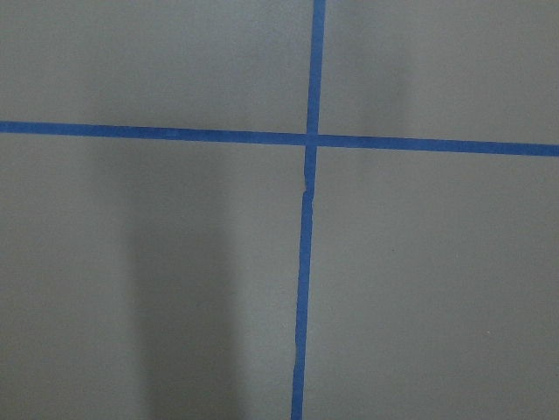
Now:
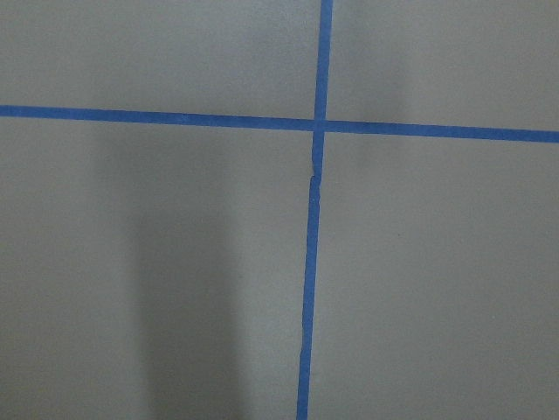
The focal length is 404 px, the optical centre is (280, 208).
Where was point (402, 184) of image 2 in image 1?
[393, 197]
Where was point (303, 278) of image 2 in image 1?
[296, 288]
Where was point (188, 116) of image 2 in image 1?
[179, 131]
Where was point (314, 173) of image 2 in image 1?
[306, 187]
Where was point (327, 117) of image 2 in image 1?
[319, 131]
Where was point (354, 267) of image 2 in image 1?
[345, 277]
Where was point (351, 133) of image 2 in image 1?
[343, 147]
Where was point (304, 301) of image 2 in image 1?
[297, 310]
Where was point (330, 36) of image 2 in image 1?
[322, 48]
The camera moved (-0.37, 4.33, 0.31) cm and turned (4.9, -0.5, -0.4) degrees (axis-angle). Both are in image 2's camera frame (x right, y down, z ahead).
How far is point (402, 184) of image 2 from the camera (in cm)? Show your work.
In image 1: (393, 197)
Lens distortion: small
Corrected for the turn = (393, 197) rotated by (-4.9, 0.5, 0.4) degrees = (397, 232)
Parallax in y = 232 - 184 = 48 px
Pixels from centre = 232 - 208 = 24 px
Depth = (focal length × move down - pixels from centre × move ahead) / parallax = (404 × 4.33 - 24 × 0.31) / 48 = (1749.32 - 7.44) / 48 = 1741.88 / 48 = 36.3 cm
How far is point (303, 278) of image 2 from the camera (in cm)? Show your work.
In image 1: (296, 288)
Lens distortion: small
Corrected for the turn = (296, 288) rotated by (-4.9, 0.5, 0.4) degrees = (299, 325)
Parallax in y = 325 - 278 = 47 px
Pixels from centre = 325 - 208 = 117 px
Depth = (focal length × move down - pixels from centre × move ahead) / parallax = (404 × 4.33 - 117 × 0.31) / 47 = (1749.32 - 36.27) / 47 = 1713.05 / 47 = 36.4 cm
